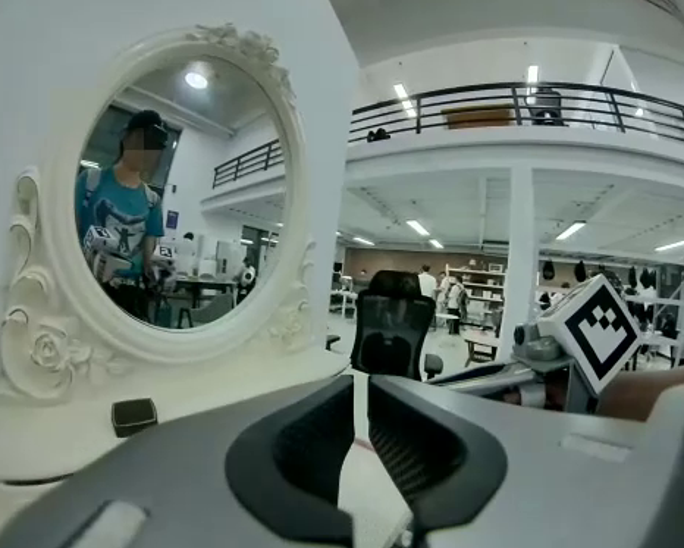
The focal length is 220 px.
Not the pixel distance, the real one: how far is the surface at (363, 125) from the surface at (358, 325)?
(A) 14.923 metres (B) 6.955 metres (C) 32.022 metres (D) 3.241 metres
D
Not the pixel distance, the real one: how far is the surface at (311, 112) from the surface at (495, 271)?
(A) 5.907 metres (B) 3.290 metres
A
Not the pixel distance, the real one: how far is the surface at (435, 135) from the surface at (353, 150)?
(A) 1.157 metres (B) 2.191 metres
A
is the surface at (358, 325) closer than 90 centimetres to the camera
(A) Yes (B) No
B
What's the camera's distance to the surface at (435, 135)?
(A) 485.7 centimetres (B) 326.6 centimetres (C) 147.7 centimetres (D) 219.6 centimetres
D
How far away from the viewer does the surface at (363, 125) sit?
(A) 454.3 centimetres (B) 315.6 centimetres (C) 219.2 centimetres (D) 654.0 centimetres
B
